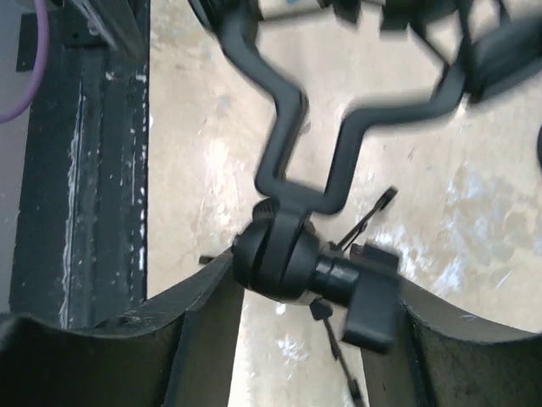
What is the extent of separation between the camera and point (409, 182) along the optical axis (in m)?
0.292

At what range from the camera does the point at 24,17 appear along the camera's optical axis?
386 mm

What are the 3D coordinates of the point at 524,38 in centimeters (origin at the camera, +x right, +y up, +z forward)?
(7.1, 4.6, 9.7)

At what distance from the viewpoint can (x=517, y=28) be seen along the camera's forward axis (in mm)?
97

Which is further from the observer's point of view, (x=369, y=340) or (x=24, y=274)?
(x=24, y=274)

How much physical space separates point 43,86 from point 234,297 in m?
0.341

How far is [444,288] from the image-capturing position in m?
0.268

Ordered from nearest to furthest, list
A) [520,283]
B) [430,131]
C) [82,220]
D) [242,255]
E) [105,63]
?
[242,255], [520,283], [430,131], [82,220], [105,63]

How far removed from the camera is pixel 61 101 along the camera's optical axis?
0.355 m

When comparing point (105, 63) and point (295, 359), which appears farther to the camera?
point (105, 63)

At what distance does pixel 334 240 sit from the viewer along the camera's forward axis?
0.953 ft

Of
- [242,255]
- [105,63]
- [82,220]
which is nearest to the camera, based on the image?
[242,255]

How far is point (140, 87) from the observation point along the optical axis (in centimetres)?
35.1

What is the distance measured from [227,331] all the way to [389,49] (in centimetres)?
30.0

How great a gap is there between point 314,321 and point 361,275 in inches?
7.78

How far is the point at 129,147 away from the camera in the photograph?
0.337 m

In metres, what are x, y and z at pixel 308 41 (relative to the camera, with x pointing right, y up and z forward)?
(0.035, 0.150, 0.339)

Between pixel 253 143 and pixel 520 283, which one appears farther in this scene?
pixel 253 143

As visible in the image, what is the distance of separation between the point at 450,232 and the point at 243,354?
18.6cm

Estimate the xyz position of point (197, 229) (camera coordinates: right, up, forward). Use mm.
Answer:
(-60, -22, 311)

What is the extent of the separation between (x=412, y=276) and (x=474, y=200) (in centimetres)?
8.0

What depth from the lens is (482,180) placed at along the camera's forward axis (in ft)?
0.929
